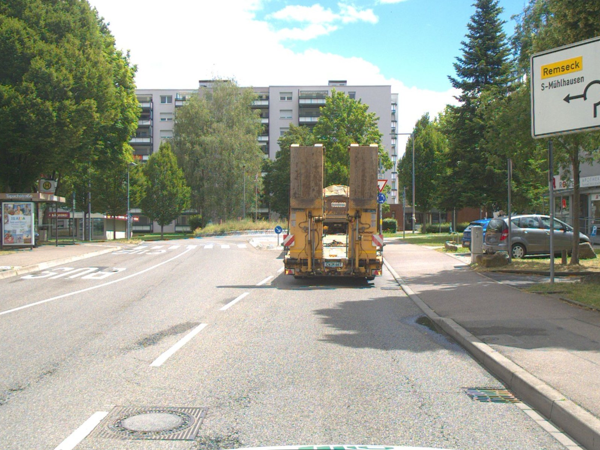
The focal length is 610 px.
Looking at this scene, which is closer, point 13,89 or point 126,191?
point 13,89

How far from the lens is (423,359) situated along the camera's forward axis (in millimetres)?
7091

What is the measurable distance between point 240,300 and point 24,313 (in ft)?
13.0

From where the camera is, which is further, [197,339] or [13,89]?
[13,89]

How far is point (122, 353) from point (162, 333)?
1.33 meters

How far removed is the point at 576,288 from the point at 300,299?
219 inches

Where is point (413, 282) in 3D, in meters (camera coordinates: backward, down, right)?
(-15.97, 1.45, 2.99)

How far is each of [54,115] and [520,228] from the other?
20673mm

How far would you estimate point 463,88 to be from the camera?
127ft

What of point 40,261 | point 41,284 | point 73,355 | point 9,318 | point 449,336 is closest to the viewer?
point 73,355

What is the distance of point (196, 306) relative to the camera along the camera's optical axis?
1137 cm

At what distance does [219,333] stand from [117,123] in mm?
29223

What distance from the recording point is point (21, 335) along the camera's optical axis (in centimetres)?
838

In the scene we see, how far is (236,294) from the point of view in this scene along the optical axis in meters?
13.3

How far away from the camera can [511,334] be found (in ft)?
26.0

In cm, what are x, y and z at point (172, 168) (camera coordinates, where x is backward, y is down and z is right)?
(-6972, -615, -1457)

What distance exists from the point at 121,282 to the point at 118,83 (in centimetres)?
2325

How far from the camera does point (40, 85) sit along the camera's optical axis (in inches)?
1087

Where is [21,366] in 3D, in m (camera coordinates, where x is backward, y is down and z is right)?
(-6.56, 1.44, -2.98)

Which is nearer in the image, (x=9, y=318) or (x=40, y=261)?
(x=9, y=318)

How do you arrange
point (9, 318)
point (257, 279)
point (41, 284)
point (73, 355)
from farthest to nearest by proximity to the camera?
point (257, 279), point (41, 284), point (9, 318), point (73, 355)

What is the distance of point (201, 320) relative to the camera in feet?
32.0

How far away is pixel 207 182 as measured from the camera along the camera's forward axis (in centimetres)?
7685
